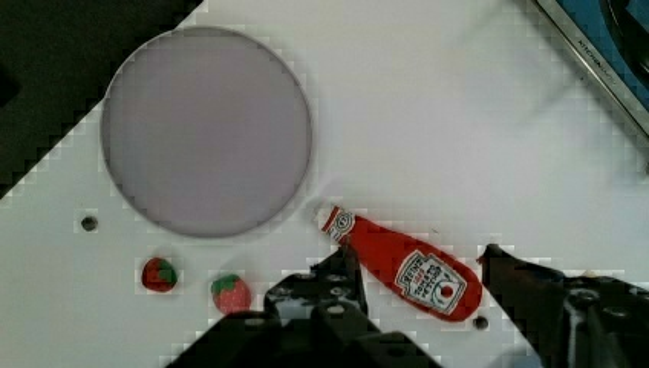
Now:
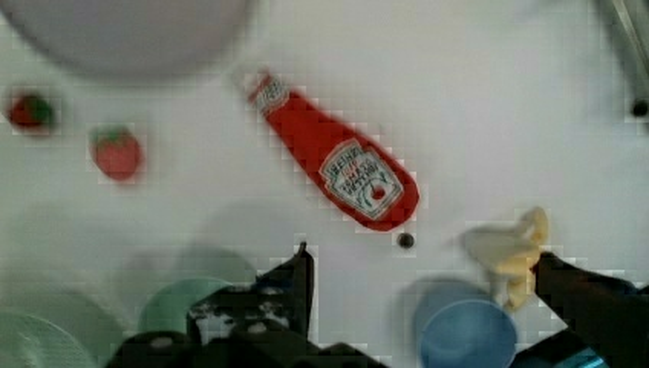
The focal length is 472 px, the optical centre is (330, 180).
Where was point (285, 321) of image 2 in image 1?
on the gripper
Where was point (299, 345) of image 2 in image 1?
on the gripper
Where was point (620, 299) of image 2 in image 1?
on the gripper
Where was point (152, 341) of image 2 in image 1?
on the gripper
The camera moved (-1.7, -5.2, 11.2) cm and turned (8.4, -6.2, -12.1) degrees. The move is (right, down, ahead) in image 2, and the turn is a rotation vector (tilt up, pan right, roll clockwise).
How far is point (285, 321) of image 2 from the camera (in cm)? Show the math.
Match in image 1: it moves with the camera, so can't triangulate
Estimated depth ≈ 11.0 cm
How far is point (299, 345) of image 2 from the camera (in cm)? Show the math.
Match in image 1: it moves with the camera, so can't triangulate
Estimated depth ≈ 9.6 cm
